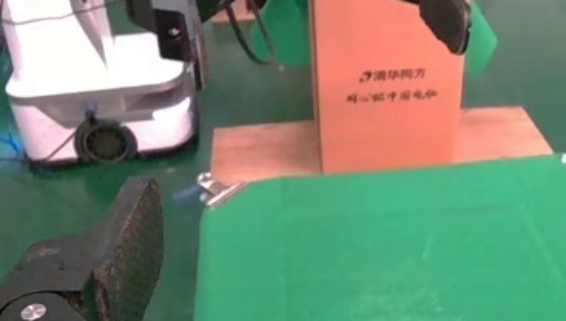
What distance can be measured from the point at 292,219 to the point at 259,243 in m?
0.062

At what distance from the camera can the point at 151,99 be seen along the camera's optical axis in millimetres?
2133

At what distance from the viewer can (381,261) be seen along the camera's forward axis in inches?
32.83

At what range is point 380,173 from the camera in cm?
99.2

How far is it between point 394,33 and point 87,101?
1.018 m

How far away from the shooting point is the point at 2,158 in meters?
2.284

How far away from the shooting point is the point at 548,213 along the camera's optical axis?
0.879m

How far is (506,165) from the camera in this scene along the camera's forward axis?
3.206ft

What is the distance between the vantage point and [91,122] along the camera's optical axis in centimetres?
212.9

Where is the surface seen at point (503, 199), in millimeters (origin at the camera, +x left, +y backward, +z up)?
(-307, -913, -55)

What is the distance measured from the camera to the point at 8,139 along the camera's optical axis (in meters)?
2.370

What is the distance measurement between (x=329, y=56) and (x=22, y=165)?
1.176 meters

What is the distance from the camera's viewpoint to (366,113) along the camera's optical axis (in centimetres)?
166.3

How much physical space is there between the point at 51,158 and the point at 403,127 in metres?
1.151

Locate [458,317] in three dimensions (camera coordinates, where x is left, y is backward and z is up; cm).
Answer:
(-20.0, -74.7, -17.7)

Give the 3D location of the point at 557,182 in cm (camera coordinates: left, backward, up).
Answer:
(-39.3, -93.3, -3.2)

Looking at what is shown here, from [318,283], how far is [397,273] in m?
0.097

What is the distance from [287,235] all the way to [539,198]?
352 millimetres
